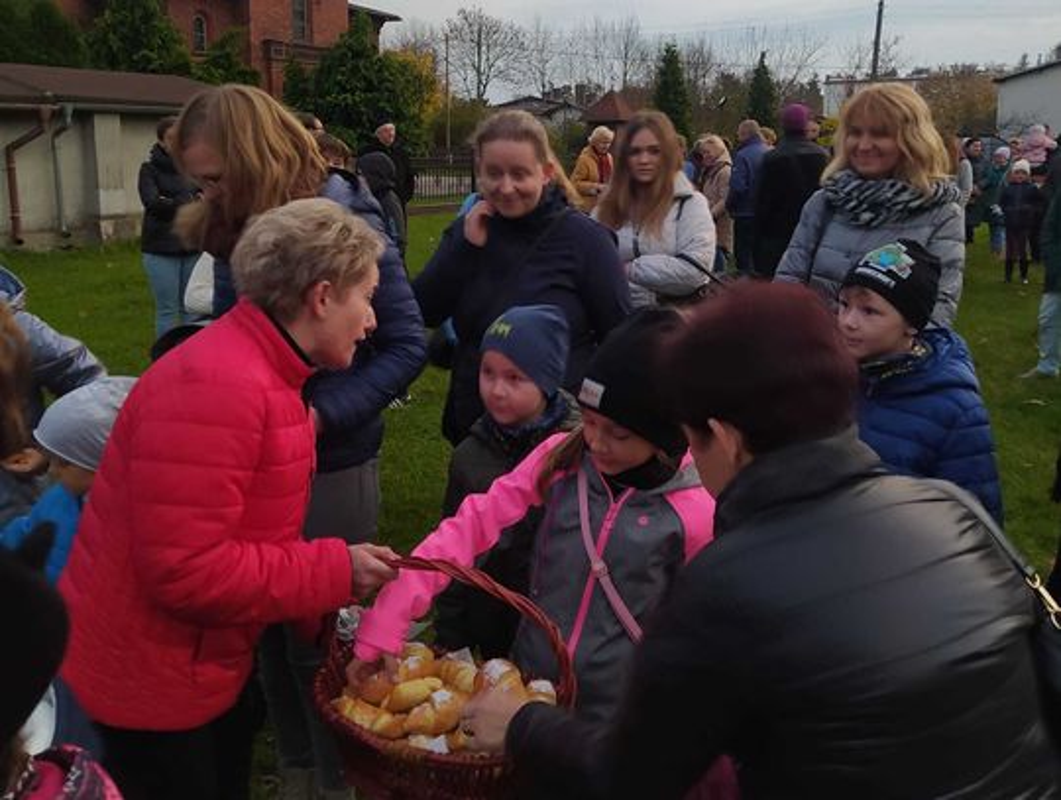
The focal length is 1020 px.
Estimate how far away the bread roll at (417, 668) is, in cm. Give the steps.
Opposite edges: (399, 670), (435, 663)
Actual size ≈ 8.3 cm
Size in pixels = sqrt((435 - 399)^2 + (670 - 663)^2) = 37 px
Depth = focal length * actual size / size in pixels = 1020 * 8.3 / 37 = 228.8 cm
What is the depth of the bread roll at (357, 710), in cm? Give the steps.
Opposite edges: (335, 701), (375, 721)
Actual size ≈ 9.5 cm
Size in pixels = sqrt((375 - 335)^2 + (721 - 701)^2) = 45 px
Depth = focal length * actual size / size in pixels = 1020 * 9.5 / 45 = 215.3 cm
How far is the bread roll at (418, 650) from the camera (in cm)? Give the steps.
Opposite edges: (402, 653), (434, 654)
Actual size ≈ 7.6 cm
Size in pixels = sqrt((434 - 402)^2 + (654 - 653)^2) = 32 px
Depth = focal length * actual size / size in pixels = 1020 * 7.6 / 32 = 242.2 cm
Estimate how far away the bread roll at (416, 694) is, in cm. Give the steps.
Opposite edges: (385, 707), (437, 678)
Actual size ≈ 12.8 cm
Size in pixels = sqrt((437 - 385)^2 + (707 - 678)^2) = 60 px
Depth = focal length * actual size / size in pixels = 1020 * 12.8 / 60 = 217.6 cm
